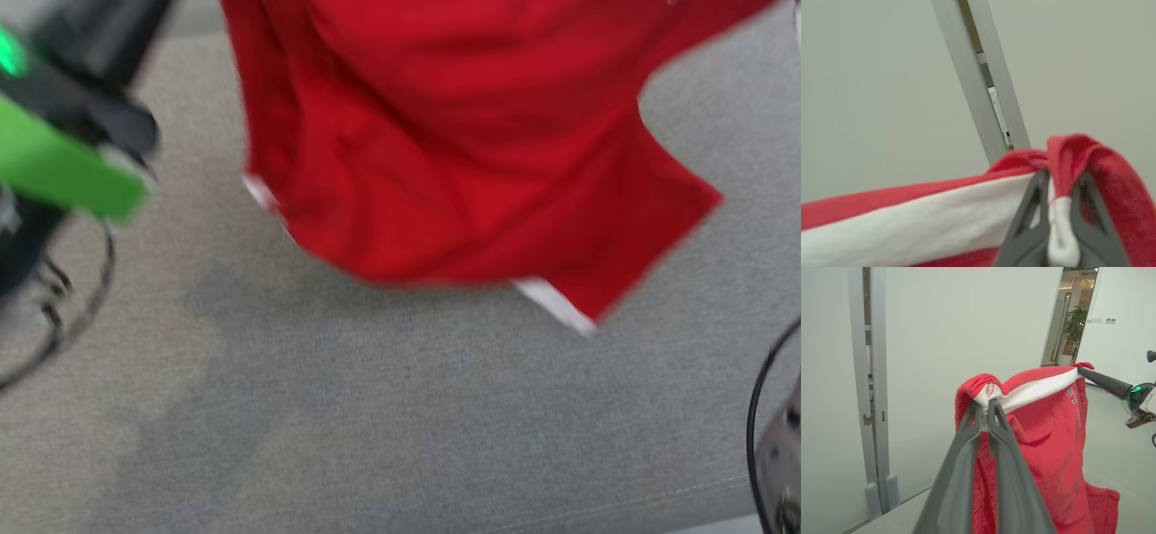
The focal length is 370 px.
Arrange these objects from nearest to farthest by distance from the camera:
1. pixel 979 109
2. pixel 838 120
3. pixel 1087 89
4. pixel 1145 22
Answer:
pixel 1145 22 → pixel 1087 89 → pixel 979 109 → pixel 838 120

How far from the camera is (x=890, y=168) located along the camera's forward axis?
73.2 cm

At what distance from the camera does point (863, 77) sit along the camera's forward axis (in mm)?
693

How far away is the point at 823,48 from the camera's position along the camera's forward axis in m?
0.701

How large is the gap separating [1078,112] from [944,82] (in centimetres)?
22.9

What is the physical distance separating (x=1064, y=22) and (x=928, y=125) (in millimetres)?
293

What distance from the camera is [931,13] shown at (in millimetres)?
620

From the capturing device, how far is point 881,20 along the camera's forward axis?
2.133ft

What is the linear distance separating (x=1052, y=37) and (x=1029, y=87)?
0.280 ft

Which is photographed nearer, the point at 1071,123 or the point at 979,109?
the point at 1071,123

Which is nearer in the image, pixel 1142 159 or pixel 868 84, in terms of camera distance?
pixel 1142 159

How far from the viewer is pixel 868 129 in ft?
2.372

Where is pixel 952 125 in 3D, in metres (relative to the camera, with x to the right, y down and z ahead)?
(-0.043, -0.012, 0.665)

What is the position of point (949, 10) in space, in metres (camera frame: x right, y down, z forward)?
(-0.043, -0.191, 0.608)

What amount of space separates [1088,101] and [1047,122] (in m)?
0.075

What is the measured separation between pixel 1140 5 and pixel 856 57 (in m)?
0.472

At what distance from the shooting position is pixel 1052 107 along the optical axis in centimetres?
59.5

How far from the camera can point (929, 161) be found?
700mm

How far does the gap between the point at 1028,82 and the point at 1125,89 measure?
6.03 inches

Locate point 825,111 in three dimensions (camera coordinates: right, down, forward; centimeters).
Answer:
(-27.5, -3.8, 74.2)

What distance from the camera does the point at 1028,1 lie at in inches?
22.03

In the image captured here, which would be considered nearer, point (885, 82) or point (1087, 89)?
point (1087, 89)

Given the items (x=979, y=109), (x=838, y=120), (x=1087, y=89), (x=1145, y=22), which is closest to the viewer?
(x=1145, y=22)
